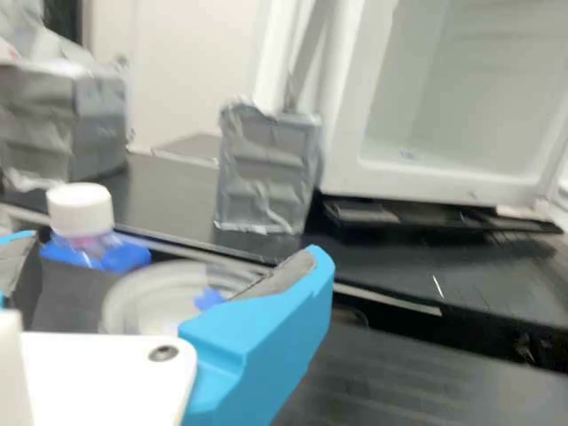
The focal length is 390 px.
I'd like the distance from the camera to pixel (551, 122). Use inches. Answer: 18.5
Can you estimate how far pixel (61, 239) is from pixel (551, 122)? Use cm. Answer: 52.9
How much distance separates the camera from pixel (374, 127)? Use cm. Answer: 66.9
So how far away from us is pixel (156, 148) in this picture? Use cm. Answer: 61.5
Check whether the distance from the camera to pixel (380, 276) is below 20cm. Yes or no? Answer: No
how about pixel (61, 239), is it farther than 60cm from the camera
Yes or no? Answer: No
